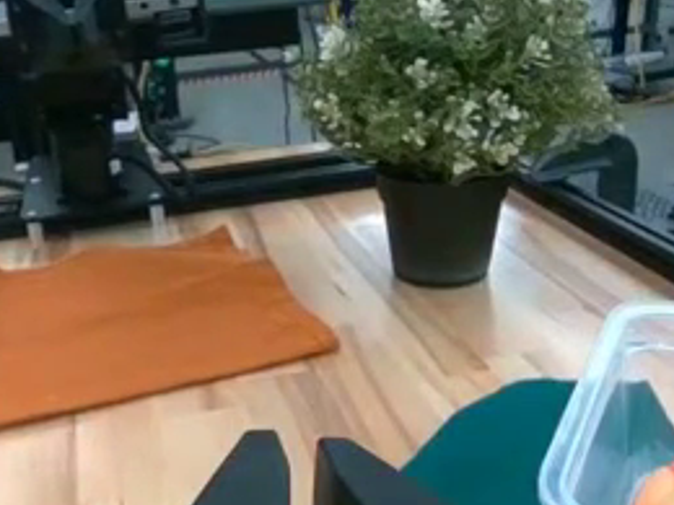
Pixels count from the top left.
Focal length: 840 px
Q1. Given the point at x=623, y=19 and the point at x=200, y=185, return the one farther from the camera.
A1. the point at x=623, y=19

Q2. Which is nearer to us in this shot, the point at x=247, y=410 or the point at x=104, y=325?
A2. the point at x=247, y=410

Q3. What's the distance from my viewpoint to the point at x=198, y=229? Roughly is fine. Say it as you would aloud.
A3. twenty-eight inches

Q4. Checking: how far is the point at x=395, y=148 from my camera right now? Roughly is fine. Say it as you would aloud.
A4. twenty inches

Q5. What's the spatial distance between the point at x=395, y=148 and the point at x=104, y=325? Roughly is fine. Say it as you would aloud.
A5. eight inches

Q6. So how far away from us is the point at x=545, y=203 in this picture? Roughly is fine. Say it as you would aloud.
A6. twenty-nine inches

